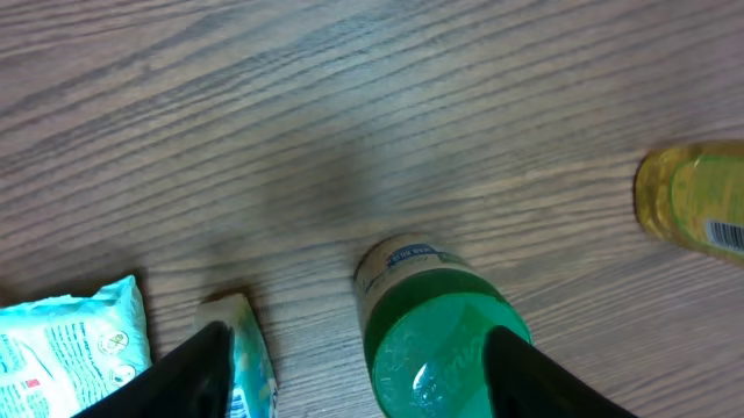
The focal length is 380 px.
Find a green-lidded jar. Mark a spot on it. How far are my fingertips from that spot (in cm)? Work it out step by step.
Where the fingertips would meet: pixel (367, 345), depth ≈ 9.5 cm
Green-lidded jar: pixel (433, 308), depth ≈ 13.6 cm
Forward = object depth - fingertip depth = 13.6 - 9.5 = 4.1 cm
Right of the fingertips ≈ 2.3 cm
Down from the fingertips ≈ 0.2 cm
Distance = √(forward² + right² + down²) = √(4.1² + 2.3² + 0.2²) = 4.7 cm
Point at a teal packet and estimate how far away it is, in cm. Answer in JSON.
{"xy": [73, 338], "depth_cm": 17.9}
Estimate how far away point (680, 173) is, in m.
0.203
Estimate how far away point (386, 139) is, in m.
0.209
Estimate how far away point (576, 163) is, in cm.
22.5
